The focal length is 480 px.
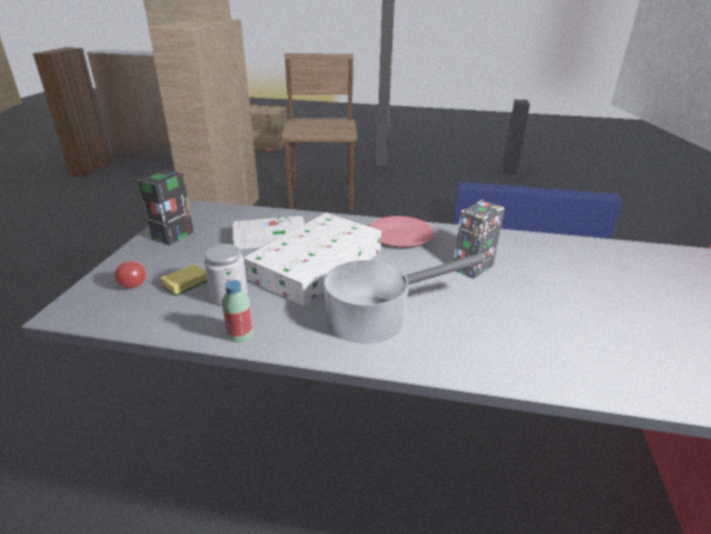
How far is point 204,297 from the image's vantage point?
3.548 feet

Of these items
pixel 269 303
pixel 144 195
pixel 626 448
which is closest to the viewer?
pixel 269 303

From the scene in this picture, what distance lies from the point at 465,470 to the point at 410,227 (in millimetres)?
746

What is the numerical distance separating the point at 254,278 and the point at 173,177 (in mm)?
361

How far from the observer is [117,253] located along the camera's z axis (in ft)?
4.091

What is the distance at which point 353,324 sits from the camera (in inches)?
36.61

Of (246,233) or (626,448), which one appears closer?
(246,233)

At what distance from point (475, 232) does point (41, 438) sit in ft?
4.832

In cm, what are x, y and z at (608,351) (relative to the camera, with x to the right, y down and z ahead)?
(49.3, 16.5, 94.2)

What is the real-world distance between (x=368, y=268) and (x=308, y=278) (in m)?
0.132

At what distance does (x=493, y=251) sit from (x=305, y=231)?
0.469m

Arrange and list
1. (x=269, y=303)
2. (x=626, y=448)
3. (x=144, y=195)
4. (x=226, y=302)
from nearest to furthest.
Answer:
(x=226, y=302), (x=269, y=303), (x=144, y=195), (x=626, y=448)

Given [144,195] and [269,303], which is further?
[144,195]

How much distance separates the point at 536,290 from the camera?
1.124m

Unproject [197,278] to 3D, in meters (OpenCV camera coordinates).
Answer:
(-0.363, 0.026, 1.109)

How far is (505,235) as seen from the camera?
4.472ft

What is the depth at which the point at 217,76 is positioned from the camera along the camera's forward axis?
2.435m

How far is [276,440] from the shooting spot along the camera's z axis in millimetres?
1529

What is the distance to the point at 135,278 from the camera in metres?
1.079

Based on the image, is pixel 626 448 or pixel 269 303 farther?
pixel 626 448

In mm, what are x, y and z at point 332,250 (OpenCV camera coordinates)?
(-56, -38, 1146)

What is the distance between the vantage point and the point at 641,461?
1482 mm

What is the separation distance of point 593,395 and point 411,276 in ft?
1.294
